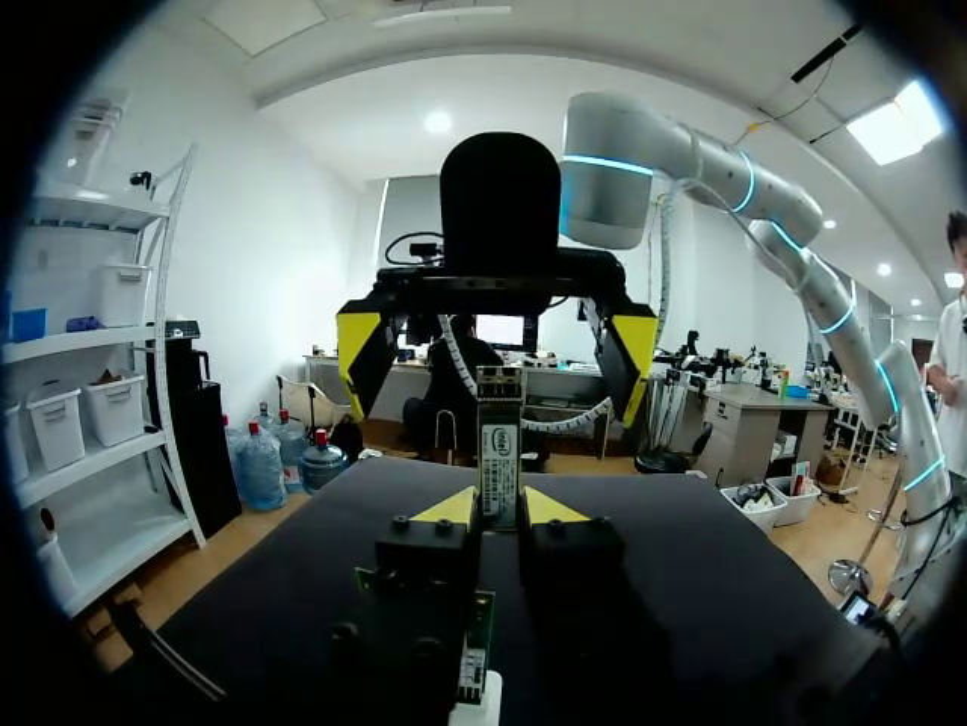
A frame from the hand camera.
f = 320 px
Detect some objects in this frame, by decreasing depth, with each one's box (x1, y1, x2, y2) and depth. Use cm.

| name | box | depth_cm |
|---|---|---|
| computer monitor | [476, 315, 538, 352] | 277.7 |
| white chair | [277, 375, 351, 431] | 171.7 |
| blue water jug | [272, 408, 308, 493] | 154.4 |
| grey desk cabinet | [697, 384, 830, 486] | 138.4 |
| blue water jug | [299, 430, 348, 495] | 128.6 |
| blue water jug | [237, 420, 287, 511] | 124.3 |

